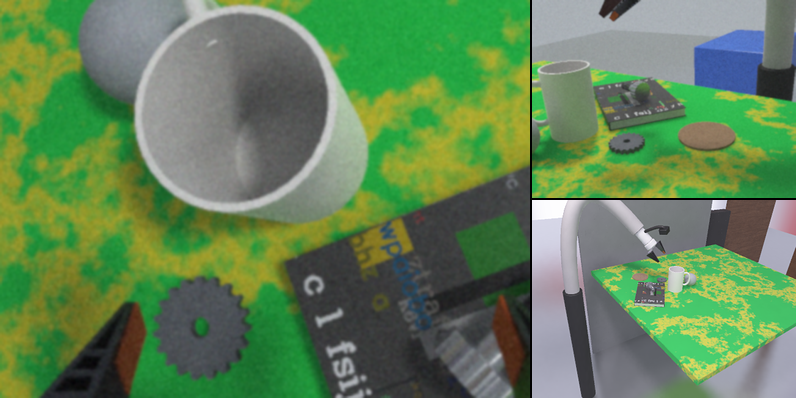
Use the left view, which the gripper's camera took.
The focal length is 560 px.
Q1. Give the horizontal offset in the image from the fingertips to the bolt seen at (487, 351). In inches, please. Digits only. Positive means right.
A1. 2.9

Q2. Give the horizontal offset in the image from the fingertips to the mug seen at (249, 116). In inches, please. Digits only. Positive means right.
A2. -1.5

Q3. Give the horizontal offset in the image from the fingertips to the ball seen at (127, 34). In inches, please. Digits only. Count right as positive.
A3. -3.6

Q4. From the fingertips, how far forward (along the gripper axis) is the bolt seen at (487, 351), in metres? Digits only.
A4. 0.069

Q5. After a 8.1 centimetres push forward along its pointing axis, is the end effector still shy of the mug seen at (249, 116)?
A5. Yep

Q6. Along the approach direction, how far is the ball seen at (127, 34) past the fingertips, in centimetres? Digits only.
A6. 17.9

